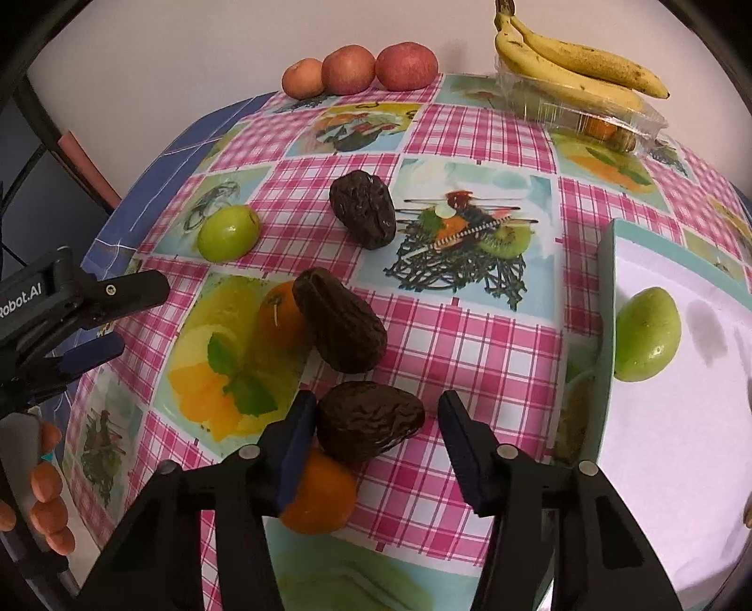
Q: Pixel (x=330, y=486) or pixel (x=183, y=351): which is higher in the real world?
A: Pixel (x=330, y=486).
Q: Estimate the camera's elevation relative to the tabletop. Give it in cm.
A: 13.4 cm.
